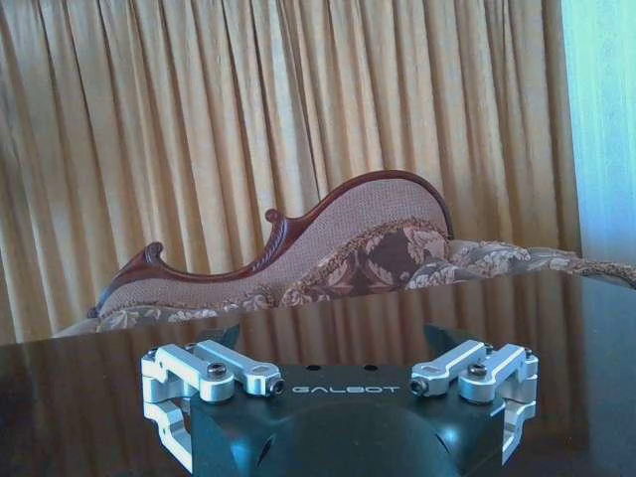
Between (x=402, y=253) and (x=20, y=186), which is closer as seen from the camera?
(x=402, y=253)

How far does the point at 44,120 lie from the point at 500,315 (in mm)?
2614

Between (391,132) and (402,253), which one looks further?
(391,132)

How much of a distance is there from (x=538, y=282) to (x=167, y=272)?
158.1cm

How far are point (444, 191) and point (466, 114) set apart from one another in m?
0.472

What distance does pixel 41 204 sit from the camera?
2.243m

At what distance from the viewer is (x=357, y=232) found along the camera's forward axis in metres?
1.701

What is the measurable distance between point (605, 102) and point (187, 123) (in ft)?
6.854

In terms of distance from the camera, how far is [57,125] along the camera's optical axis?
7.262 ft

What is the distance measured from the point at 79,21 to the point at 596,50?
2.640 meters

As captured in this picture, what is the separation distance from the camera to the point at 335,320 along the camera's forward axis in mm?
508

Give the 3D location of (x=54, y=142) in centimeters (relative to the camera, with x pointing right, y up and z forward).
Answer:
(-150.3, 56.9, 222.2)

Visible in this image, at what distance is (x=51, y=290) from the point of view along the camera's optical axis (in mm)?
2261

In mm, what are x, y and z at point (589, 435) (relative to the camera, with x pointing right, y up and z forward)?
(169, -120, 237)

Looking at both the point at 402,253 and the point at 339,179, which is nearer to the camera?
the point at 402,253

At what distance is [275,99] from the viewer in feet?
7.277

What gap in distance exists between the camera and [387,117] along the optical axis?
2.299m

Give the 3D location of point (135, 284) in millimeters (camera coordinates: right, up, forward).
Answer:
(-798, -195, 1729)

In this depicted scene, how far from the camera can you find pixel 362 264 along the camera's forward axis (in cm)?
150.8

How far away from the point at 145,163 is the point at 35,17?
3.293ft

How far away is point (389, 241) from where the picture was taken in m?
1.509
